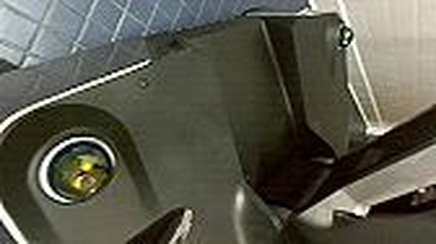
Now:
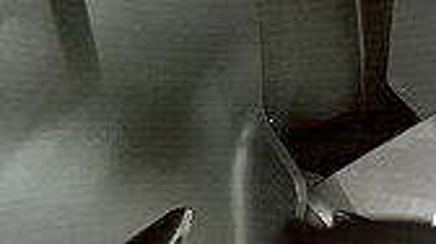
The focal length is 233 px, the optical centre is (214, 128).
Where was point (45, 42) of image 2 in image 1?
[141, 202]
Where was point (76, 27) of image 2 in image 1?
[153, 186]
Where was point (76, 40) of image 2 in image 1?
[154, 192]
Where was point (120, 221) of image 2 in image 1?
out of view
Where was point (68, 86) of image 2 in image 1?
[154, 218]
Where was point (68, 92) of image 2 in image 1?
[154, 220]
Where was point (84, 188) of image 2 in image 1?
out of view
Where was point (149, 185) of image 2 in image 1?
out of view
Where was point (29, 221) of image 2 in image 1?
out of view
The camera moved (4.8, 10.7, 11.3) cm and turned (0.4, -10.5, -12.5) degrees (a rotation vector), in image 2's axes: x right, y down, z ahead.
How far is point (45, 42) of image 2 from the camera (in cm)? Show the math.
Match in image 1: (141, 202)
Lens distortion: small
Without the rotation = (141, 202) rotated by (-0.4, 10.5, 12.5) degrees = (172, 188)
Parallax in y = 188 − 42 = 146 px
Pixels from centre = 188 − 128 = 60 px
Depth = (focal length × move down − pixels from centre × move ahead) / parallax = (233 × 10.7 − 60 × 11.3) / 146 = (2493.1 − 678) / 146 = 1815.1 / 146 = 12.4 cm
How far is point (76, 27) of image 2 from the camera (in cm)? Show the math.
Match in image 1: (153, 186)
Lens distortion: small
Without the rotation = (153, 186) rotated by (-0.4, 10.5, 12.5) degrees = (186, 176)
Parallax in y = 176 − 27 = 149 px
Pixels from centre = 176 − 128 = 48 px
Depth = (focal length × move down − pixels from centre × move ahead) / parallax = (233 × 10.7 − 48 × 11.3) / 149 = (2493.1 − 542.4) / 149 = 1950.7 / 149 = 13.1 cm
